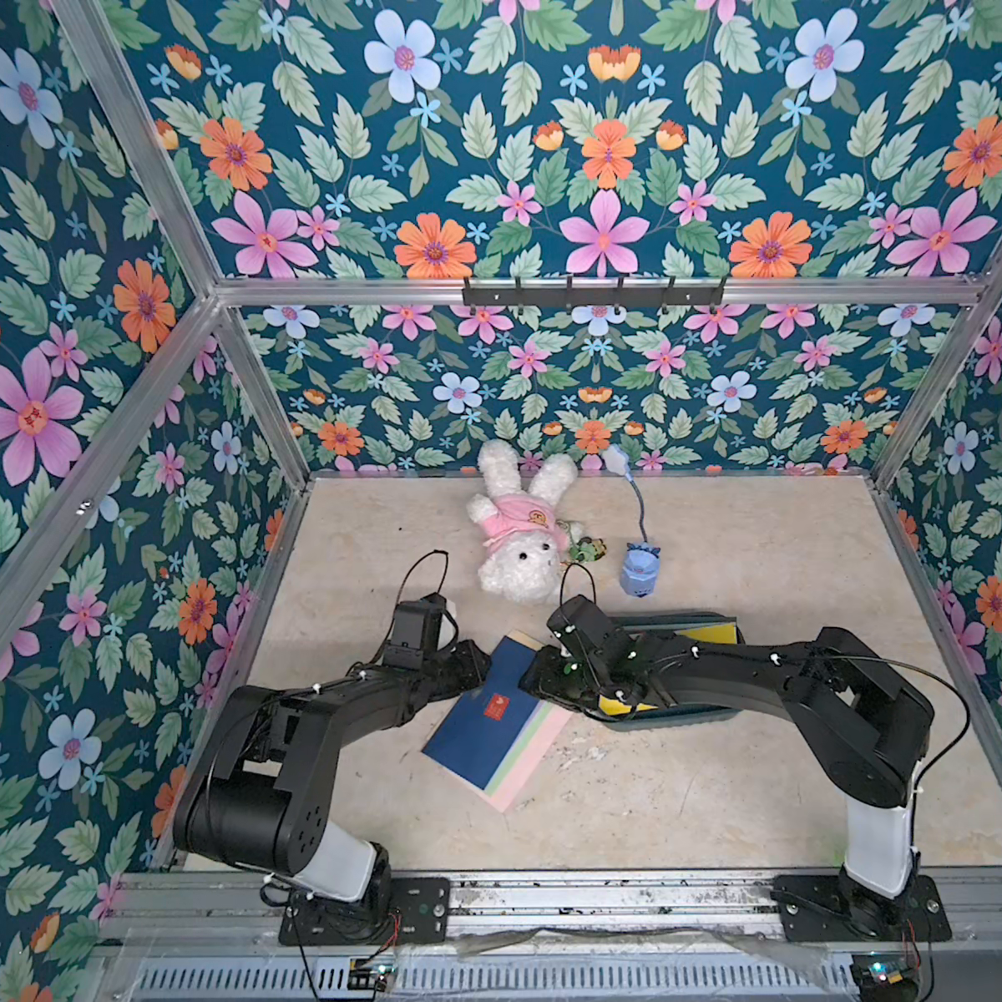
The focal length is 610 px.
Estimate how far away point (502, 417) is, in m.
1.159
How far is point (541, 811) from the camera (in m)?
0.832
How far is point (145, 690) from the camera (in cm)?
83.7
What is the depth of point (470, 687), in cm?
84.8
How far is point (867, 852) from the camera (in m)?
0.611
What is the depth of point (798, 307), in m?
0.990
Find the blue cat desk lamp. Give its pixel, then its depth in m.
(640, 565), 0.986 m
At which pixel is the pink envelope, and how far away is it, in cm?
(554, 722), 90.5 cm
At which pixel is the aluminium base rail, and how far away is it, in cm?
(164, 938), 74.3 cm
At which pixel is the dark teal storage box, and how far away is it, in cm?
(669, 624), 92.2 cm
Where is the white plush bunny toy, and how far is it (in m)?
(524, 540), 0.990 m
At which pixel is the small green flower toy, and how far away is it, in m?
(591, 550), 1.084 m
